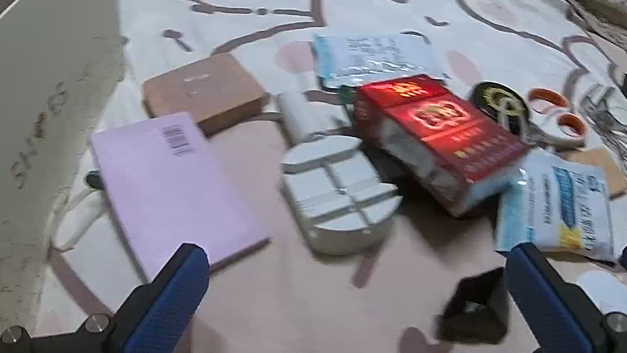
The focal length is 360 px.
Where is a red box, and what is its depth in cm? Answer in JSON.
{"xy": [462, 157], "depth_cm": 15.9}
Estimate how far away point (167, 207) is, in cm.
15.1
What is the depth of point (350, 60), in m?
0.268
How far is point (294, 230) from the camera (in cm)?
17.5
